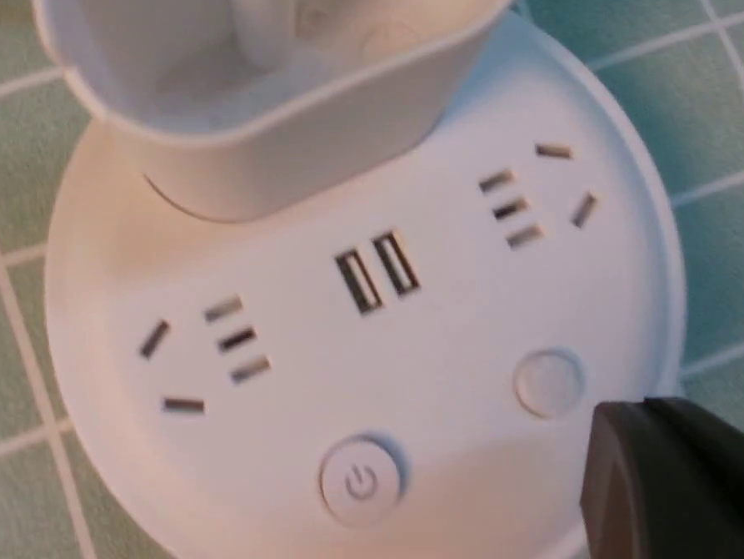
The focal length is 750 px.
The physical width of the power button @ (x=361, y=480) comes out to 0.6 in.
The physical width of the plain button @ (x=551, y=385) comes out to 0.6 in.
